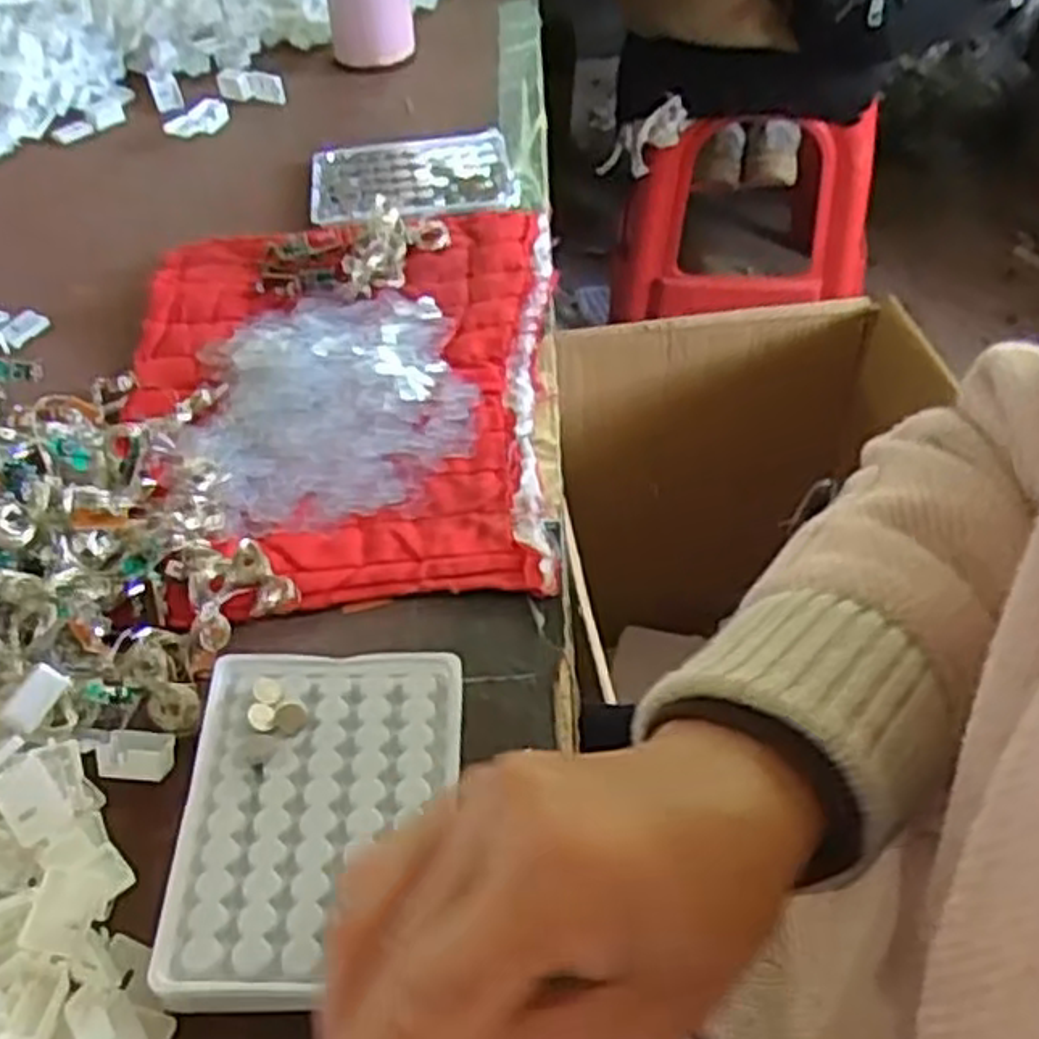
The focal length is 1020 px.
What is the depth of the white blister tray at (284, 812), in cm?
35.9
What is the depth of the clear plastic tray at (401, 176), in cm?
66.7
